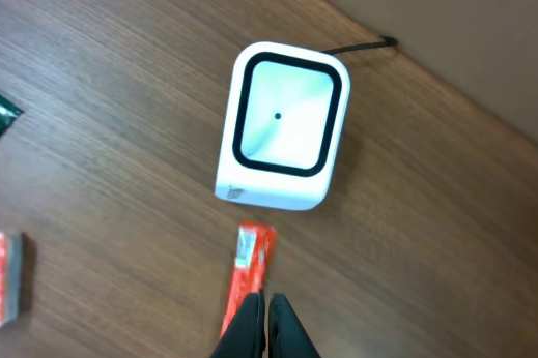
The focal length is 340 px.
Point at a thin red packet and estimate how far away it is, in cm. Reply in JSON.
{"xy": [256, 239], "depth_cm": 30.6}
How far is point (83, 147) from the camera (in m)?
0.30
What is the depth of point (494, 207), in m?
0.36
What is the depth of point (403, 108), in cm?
35.1
